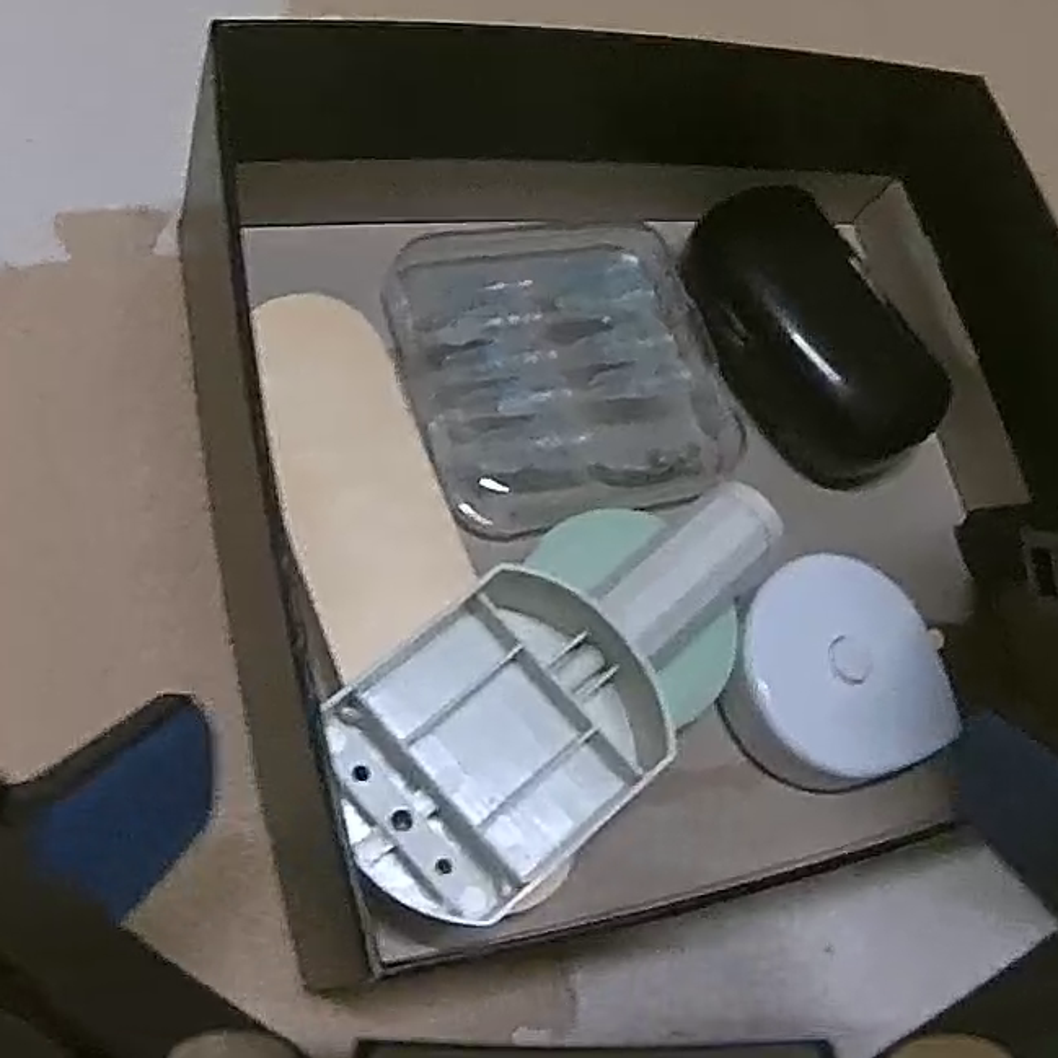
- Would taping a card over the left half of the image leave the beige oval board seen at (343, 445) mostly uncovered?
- No
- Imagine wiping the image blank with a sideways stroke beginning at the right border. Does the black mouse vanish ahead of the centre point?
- Yes
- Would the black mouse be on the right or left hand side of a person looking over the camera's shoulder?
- Right
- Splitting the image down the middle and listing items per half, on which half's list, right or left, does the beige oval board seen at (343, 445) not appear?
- Right
